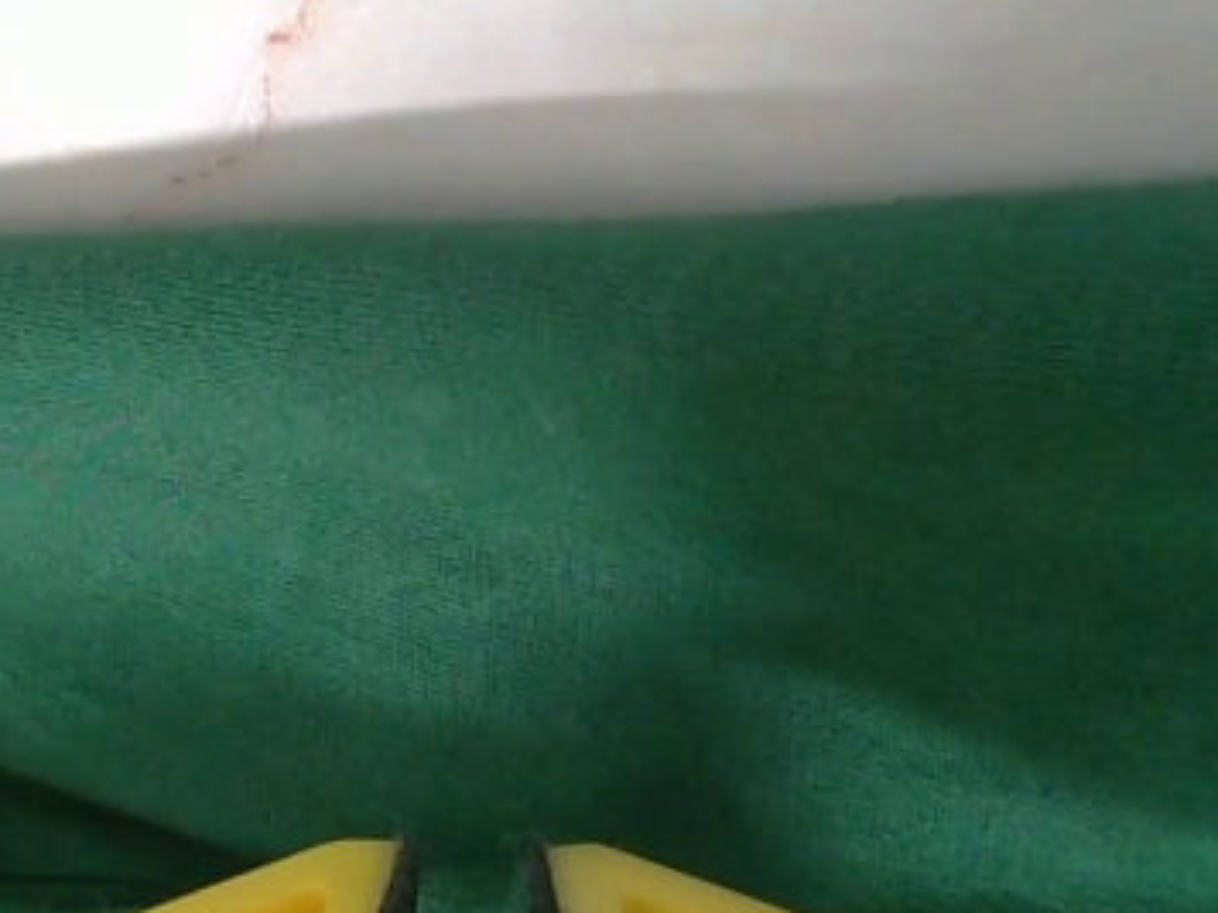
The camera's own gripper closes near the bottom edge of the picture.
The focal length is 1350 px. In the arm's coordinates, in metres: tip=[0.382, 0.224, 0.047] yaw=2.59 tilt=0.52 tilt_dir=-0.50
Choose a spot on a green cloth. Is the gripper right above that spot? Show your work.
Green cloth: pixel (737, 531)
Going straight down, the gripper lands at: (607, 722)
Error right in the image ≈ 0.009 m
Error up in the image ≈ 0.022 m
Image right, in the arm's axes = (cos(yaw), sin(yaw)) = (cos(2.59), sin(2.59)) = (-0.852, 0.524)
Image up, in the arm's axes = (-sin(yaw), cos(yaw)) = (-0.524, -0.852)
Move = error right × image right + error up × image up = 0.009 × (-0.852, 0.524) + 0.022 × (-0.524, -0.852) = (-0.019, -0.014) m
Target = tip + move = (0.382, 0.224) + (-0.019, -0.014) = (0.363, 0.210) m
Length of the move = √((-0.019)² + (-0.014)²) = 0.024 m
Lined up (within 0.02 m)? 0.024 ≥ 0.02, so no
